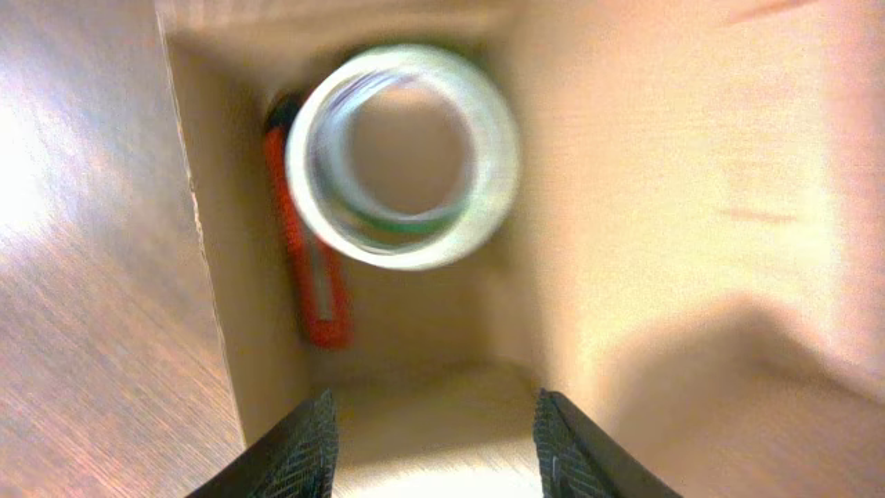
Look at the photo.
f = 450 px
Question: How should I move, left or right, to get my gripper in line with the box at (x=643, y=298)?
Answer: right

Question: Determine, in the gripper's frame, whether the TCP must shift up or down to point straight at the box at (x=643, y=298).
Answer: down

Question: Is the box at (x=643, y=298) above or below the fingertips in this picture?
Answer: above

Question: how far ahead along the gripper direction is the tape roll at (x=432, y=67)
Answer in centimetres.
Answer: about 13.6 cm

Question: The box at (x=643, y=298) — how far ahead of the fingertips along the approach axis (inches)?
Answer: about 3.9 in

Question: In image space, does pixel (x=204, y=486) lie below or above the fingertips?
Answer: below

